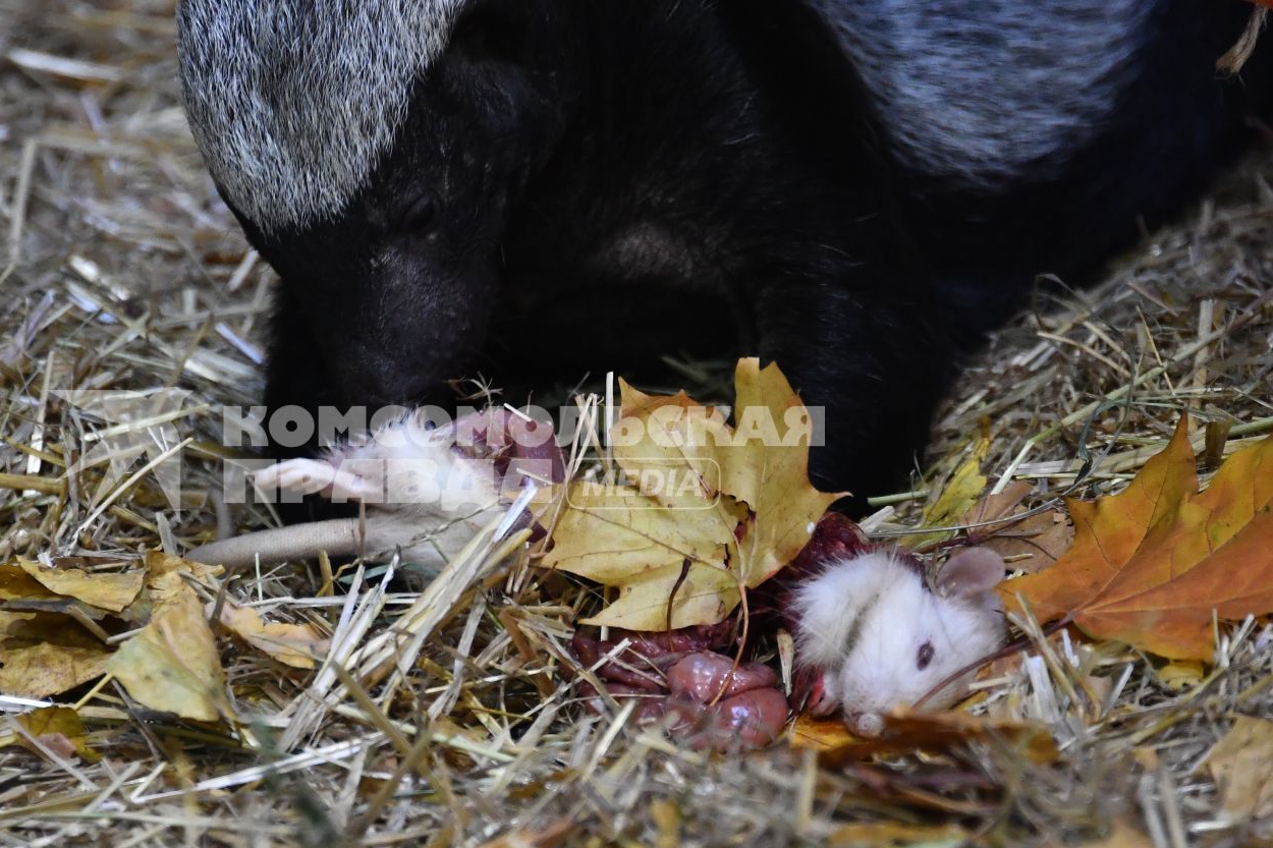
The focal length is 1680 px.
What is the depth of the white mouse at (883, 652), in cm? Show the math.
Edge pixels: (792, 629), (1006, 629)
True span ≈ 30.8 cm
Apparent span = 1006 - 792 = 214 px
Depth = focal length * true span / apparent span = 1680 * 30.8 / 214 = 241.8 cm
